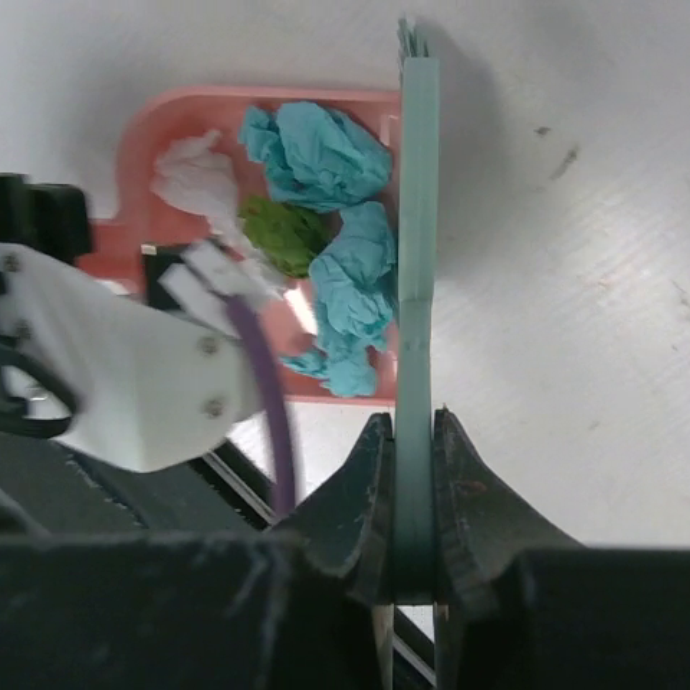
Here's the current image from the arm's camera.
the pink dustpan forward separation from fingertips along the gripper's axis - 7 inches
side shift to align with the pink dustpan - 4 inches left
